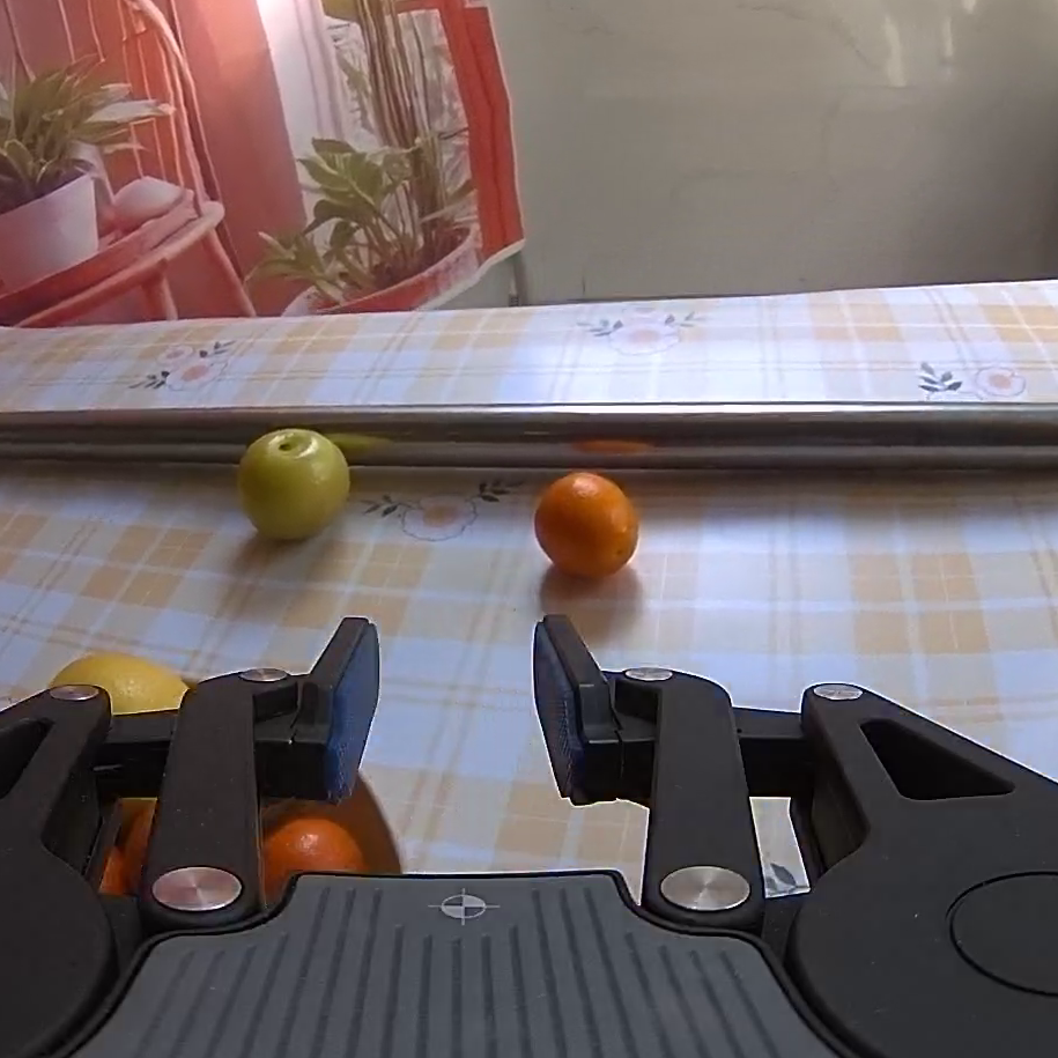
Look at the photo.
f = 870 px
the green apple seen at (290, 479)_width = 1.8 inches
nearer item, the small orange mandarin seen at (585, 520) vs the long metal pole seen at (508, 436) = the small orange mandarin
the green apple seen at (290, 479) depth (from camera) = 13.5 inches
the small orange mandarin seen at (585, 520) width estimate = 1.5 inches
